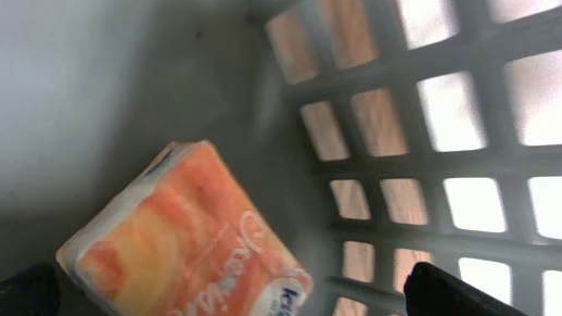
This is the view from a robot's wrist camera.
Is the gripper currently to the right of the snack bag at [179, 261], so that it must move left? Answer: Yes.
